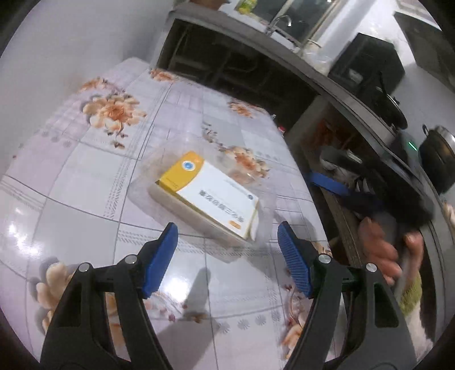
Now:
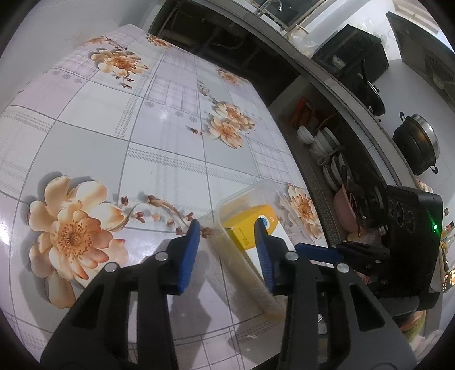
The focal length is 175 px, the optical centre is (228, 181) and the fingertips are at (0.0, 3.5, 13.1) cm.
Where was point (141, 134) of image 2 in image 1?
[132, 212]
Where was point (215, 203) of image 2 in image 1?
[213, 288]
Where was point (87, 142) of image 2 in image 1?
[78, 225]
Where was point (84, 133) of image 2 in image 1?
[74, 214]
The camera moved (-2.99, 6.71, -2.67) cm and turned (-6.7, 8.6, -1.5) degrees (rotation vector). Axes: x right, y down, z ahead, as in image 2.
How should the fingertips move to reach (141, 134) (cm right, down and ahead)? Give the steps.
In image 1: (132, 212)
Lens distortion: too large to triangulate
Depth by eye ≈ 18.3 cm
Right of the camera ≈ -10.3 cm
Down from the camera ≈ -5.5 cm
Offset = (right, down, depth) - fingertips = (-10.3, -5.5, 18.3) - (0.0, 3.5, 13.1) = (-10.3, -9.0, 5.2) cm
Between the fingers? no
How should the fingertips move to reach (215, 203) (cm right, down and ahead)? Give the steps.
In image 1: (213, 288)
Lens distortion: too large to triangulate
Depth by eye ≈ 19.7 cm
Right of the camera = (x - centre x) × depth / focal length = (215 - 228) × 19.7 / 175 = -1.5 cm
Down from the camera = (y - centre y) × depth / focal length = (203 - 181) × 19.7 / 175 = 2.5 cm
Offset = (right, down, depth) - fingertips = (-1.5, 2.5, 19.7) - (0.0, 3.5, 13.1) = (-1.5, -1.0, 6.6) cm
Between the fingers? no
